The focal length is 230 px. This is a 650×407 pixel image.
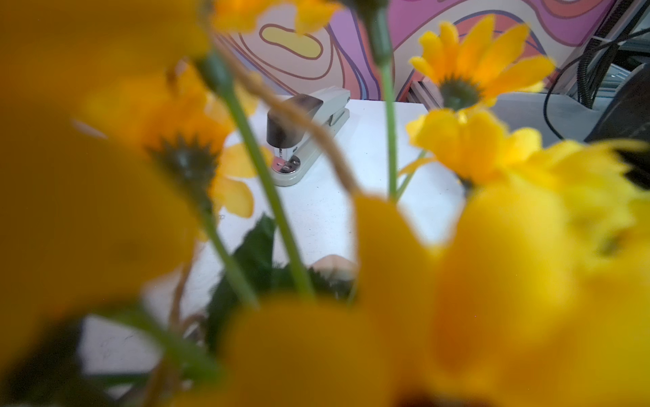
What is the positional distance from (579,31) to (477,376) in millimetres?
582

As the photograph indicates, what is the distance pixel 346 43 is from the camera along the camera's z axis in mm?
355

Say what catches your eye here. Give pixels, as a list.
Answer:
- stapler (306, 137)

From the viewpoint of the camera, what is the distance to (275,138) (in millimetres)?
188

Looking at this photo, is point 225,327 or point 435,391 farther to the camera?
point 225,327

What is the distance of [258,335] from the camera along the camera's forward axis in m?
0.037

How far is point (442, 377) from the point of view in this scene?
33 millimetres

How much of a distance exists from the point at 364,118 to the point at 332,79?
0.131 m

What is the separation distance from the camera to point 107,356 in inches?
4.77

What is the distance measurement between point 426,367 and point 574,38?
588 millimetres

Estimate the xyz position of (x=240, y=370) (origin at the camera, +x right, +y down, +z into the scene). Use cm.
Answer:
(-1.9, 3.4, 4.9)

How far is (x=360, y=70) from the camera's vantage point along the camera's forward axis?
0.386 meters

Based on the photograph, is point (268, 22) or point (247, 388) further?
point (268, 22)

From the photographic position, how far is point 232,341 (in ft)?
0.248

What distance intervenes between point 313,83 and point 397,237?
15.90 inches

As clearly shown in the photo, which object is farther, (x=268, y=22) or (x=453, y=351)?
(x=268, y=22)

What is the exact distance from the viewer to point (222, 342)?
0.223ft

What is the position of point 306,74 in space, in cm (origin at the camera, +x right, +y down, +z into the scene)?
(-3.3, -19.7, 38.0)
